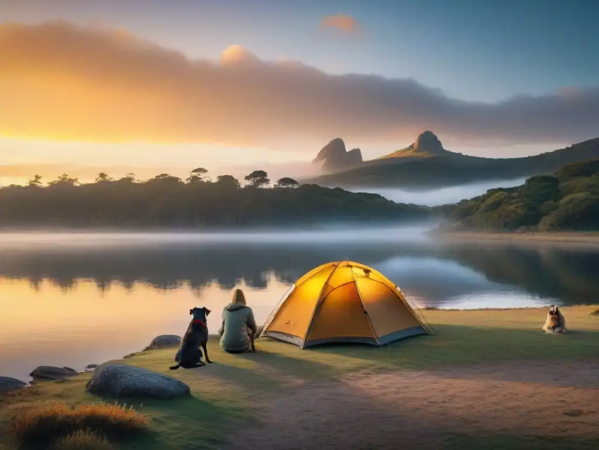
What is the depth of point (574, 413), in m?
8.180
